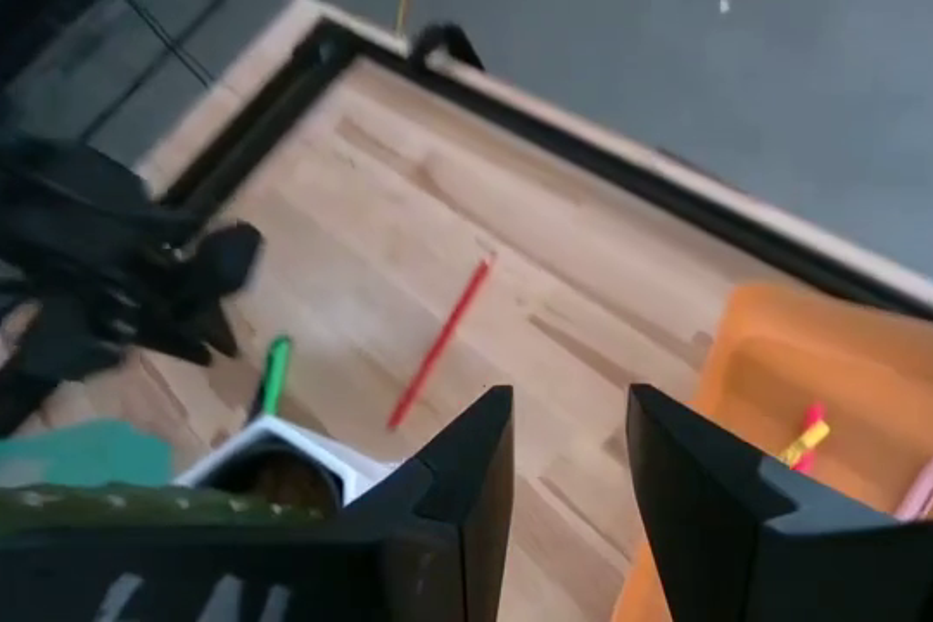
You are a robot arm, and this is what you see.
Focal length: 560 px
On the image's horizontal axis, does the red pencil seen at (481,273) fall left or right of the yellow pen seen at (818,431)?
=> left
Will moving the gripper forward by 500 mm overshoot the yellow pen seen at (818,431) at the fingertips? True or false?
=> true
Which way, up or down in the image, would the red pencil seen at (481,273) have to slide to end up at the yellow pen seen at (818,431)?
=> down
